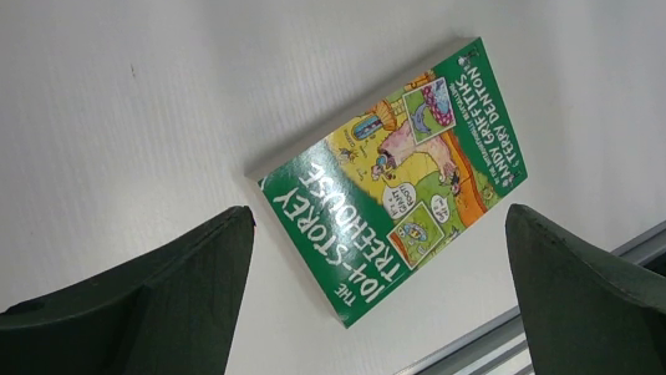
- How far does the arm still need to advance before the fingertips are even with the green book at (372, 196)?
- Approximately 0.116 meters.
